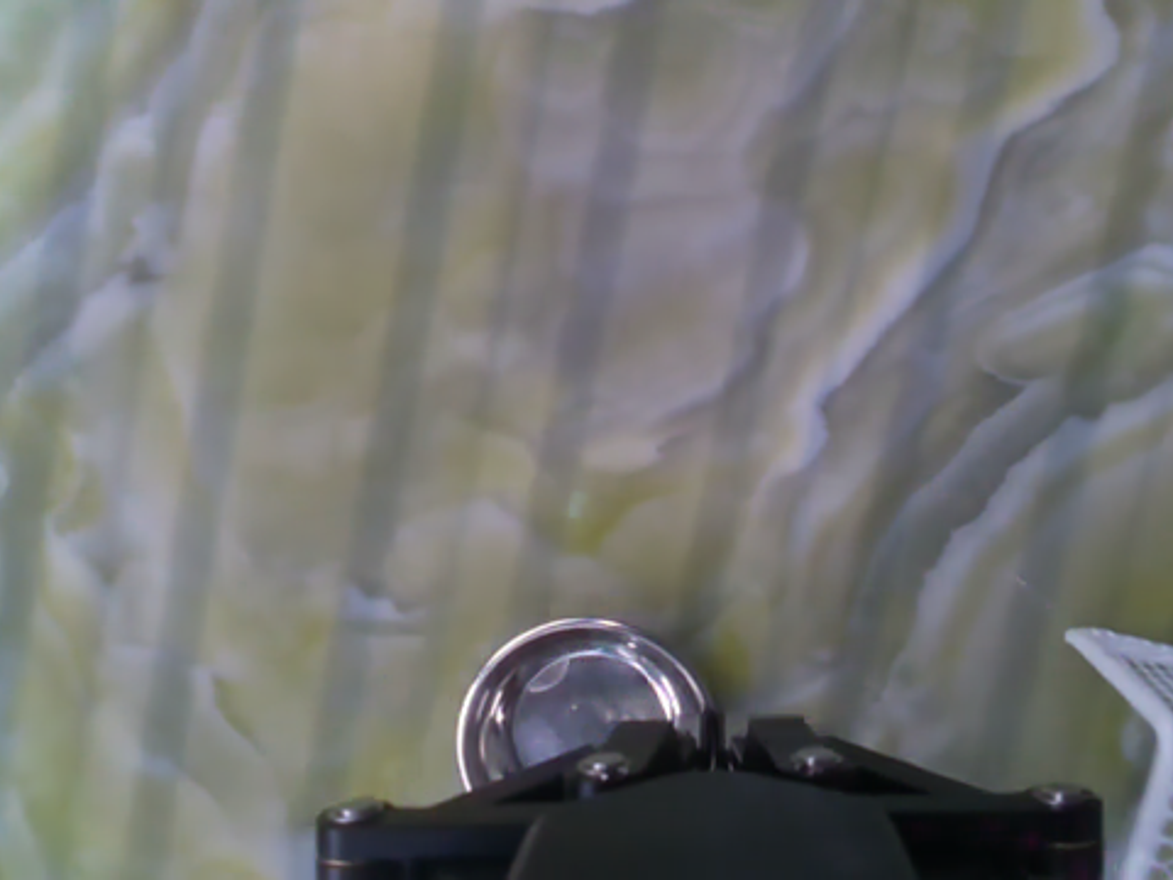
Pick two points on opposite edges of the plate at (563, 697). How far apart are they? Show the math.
Actual span ≈ 5.5 cm
Edge pixels: (461, 715), (689, 671)
Span in the image = sqrt((689 - 461)^2 + (715 - 671)^2) = 232 px
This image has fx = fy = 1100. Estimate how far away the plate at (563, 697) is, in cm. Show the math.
Distance from the camera = focal length * actual span / span in the image = 1100 * 5.5 / 232 = 26.1 cm
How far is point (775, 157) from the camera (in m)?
0.256
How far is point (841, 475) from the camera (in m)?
0.266
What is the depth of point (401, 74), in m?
0.251
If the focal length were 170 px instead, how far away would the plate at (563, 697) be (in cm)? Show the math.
Distance from the camera = focal length * actual span / span in the image = 170 * 5.5 / 232 = 4.0 cm
